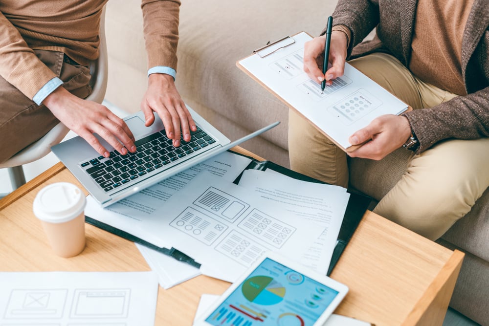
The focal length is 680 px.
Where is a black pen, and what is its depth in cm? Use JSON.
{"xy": [326, 51], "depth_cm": 111.3}
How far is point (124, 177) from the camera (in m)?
1.023
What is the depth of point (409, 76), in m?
1.284
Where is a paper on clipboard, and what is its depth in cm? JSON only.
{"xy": [309, 96], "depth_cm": 112.0}
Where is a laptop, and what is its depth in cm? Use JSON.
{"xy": [144, 159], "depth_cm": 105.8}
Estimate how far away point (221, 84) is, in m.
1.443
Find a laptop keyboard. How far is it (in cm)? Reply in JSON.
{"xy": [142, 159], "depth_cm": 105.6}
